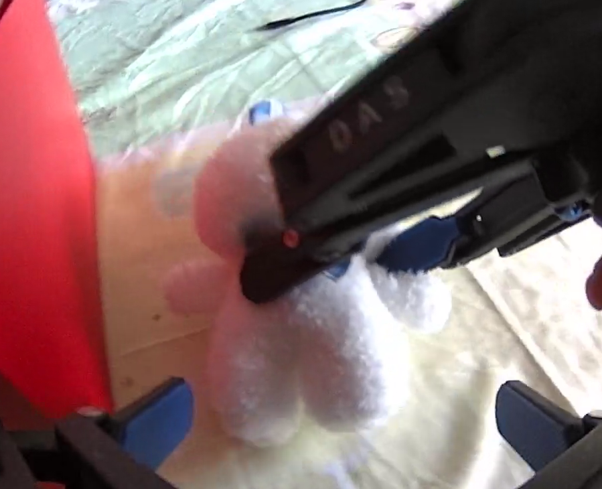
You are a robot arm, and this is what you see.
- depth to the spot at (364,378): 6 in
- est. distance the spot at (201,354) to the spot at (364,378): 3 in
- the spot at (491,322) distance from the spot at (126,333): 6 in
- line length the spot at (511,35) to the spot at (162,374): 7 in
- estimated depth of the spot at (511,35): 3 in
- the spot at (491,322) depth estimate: 8 in
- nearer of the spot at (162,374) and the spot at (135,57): the spot at (162,374)
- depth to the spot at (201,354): 8 in
